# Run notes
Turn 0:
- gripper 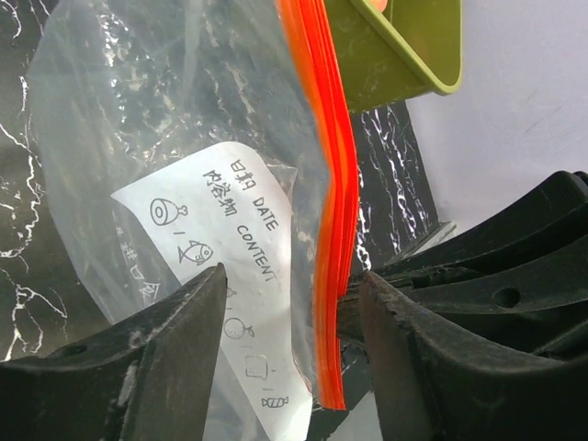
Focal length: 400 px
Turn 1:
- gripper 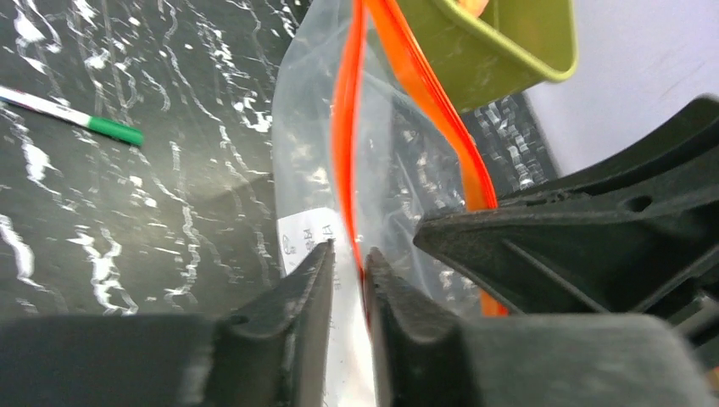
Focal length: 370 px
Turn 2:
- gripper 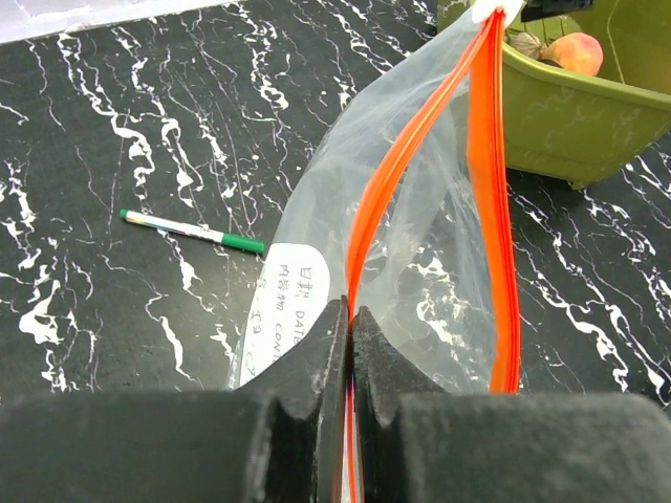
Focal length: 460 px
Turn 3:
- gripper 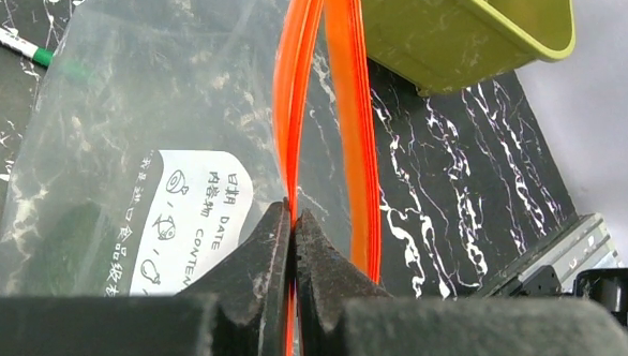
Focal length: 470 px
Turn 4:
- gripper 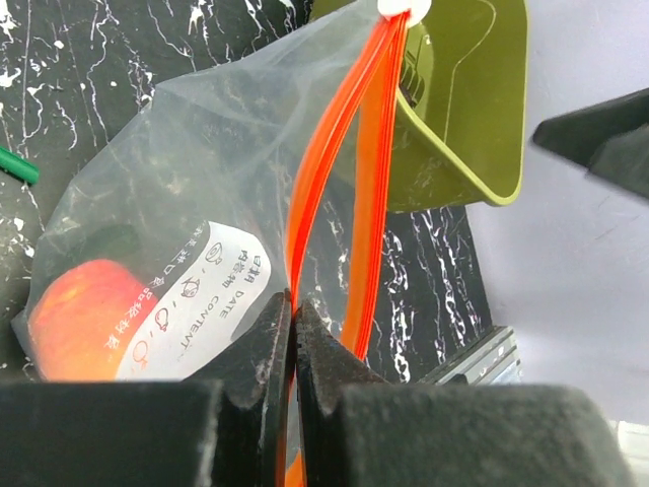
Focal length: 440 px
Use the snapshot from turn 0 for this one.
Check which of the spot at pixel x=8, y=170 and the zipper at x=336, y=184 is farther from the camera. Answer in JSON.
{"estimate": "spot at pixel x=8, y=170"}
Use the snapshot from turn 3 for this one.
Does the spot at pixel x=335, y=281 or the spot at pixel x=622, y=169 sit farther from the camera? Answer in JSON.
{"estimate": "spot at pixel x=622, y=169"}
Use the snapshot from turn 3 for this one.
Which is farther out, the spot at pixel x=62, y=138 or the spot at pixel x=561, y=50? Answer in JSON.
{"estimate": "spot at pixel x=561, y=50"}
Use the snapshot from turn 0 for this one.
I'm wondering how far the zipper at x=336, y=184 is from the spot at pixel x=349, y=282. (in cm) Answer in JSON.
{"estimate_cm": 5.3}
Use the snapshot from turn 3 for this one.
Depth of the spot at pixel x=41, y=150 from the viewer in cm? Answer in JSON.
{"estimate_cm": 33.3}
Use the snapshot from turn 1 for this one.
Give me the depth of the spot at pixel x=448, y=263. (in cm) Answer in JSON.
{"estimate_cm": 15.8}
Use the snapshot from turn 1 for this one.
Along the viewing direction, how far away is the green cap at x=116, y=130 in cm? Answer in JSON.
{"estimate_cm": 30.0}
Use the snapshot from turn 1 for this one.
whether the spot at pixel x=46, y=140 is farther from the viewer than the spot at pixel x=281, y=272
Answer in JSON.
{"estimate": false}
